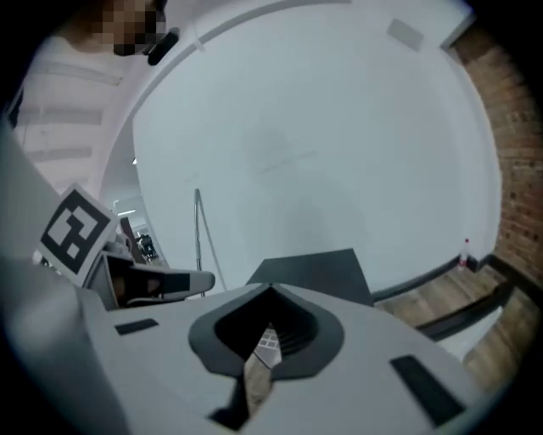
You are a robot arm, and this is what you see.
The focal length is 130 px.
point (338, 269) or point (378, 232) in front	Point (338, 269).
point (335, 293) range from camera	11.7 inches.
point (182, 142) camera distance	25.1 inches.
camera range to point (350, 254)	17.1 inches.
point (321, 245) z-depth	22.4 inches.
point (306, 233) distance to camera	22.7 inches.
